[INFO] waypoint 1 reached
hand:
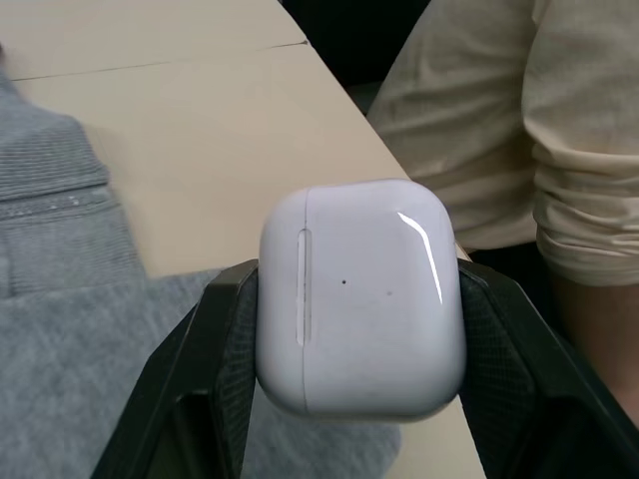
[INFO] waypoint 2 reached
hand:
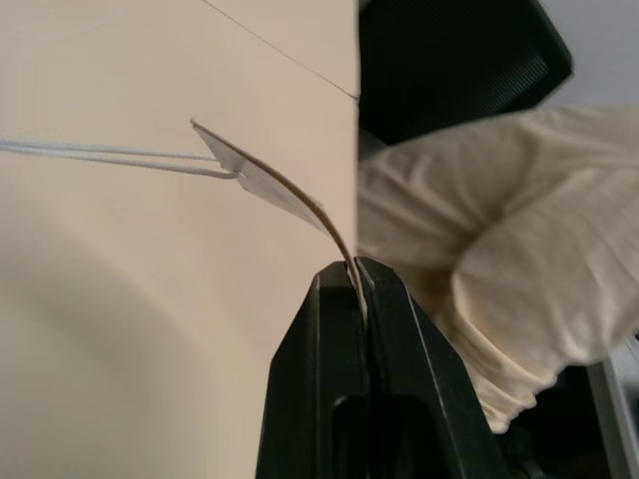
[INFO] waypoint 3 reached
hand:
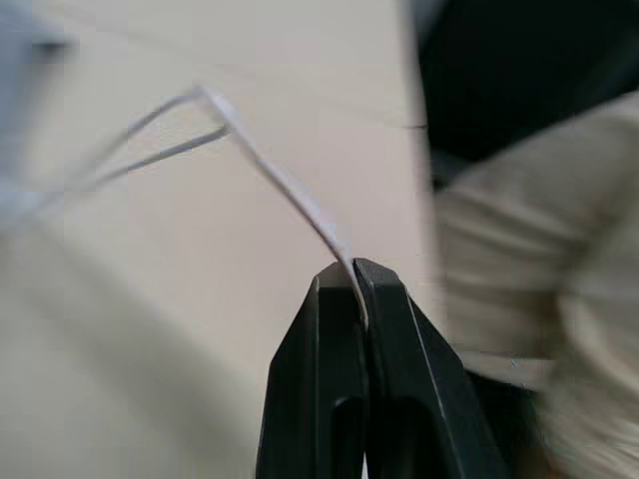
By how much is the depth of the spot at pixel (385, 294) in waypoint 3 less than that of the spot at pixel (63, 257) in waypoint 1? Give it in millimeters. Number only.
94

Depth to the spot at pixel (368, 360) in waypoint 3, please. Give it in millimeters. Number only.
65

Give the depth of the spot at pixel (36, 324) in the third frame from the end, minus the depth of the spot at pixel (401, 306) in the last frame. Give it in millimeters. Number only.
66

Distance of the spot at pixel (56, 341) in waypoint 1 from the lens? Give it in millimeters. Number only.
134

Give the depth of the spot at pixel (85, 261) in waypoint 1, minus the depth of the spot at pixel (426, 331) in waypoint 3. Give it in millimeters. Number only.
100

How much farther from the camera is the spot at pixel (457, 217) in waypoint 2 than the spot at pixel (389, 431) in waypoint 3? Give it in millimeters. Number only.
500

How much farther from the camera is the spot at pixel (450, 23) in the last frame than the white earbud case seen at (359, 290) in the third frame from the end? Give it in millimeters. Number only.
740

